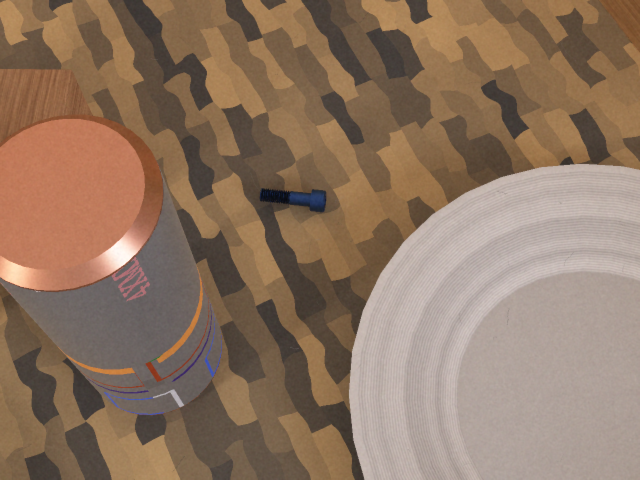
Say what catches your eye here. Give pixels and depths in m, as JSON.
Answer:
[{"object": "can", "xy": [105, 262], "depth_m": 0.232}]

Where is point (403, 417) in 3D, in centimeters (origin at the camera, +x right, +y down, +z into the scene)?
(3.1, 6.5, 33.3)

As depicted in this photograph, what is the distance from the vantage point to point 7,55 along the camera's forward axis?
0.424 meters

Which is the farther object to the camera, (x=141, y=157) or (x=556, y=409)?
(x=556, y=409)

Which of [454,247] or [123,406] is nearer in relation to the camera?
[123,406]

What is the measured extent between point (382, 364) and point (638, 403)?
0.320 feet

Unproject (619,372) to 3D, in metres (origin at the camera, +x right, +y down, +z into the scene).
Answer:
(0.114, 0.051, 0.347)

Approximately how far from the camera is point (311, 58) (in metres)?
0.419

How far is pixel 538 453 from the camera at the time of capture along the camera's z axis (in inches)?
13.20

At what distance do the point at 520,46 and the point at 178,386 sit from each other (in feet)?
0.725

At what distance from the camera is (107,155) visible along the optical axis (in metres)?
0.243

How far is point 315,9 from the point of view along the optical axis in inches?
16.95

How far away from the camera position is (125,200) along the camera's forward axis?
9.35 inches

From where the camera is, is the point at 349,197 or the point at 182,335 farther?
the point at 349,197

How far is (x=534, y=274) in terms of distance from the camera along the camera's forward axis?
0.364 m

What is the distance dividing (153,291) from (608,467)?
183mm

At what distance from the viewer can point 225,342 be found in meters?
0.361
